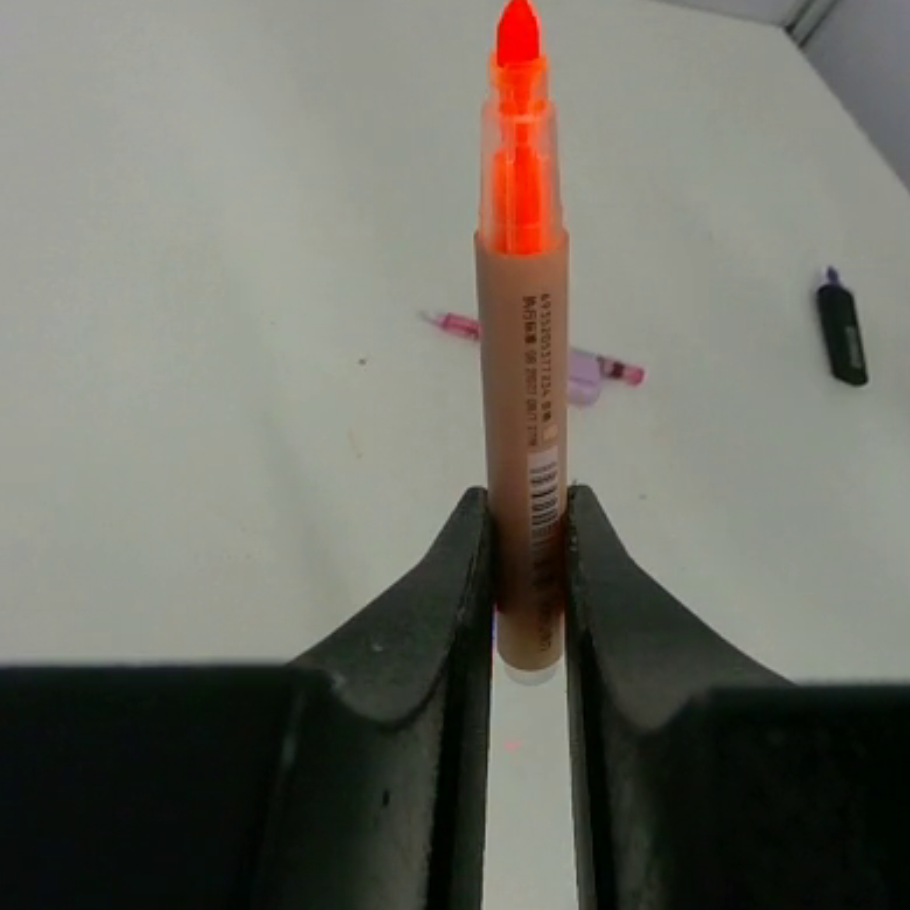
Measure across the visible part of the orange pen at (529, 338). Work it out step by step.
Actual size: about 1.0 cm
Endpoints: (481, 338), (568, 338)
Size in the image = 568 - 481 = 87 px
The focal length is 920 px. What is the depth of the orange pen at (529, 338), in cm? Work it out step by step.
Distance from the camera = focal length * actual size / size in the image = 920 * 1.0 / 87 = 10.6 cm
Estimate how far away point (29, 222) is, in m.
0.377
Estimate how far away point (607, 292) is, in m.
0.520
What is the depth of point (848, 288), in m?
0.646
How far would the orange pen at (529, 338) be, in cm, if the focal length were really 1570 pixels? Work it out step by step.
Distance from the camera = focal length * actual size / size in the image = 1570 * 1.0 / 87 = 18.0 cm
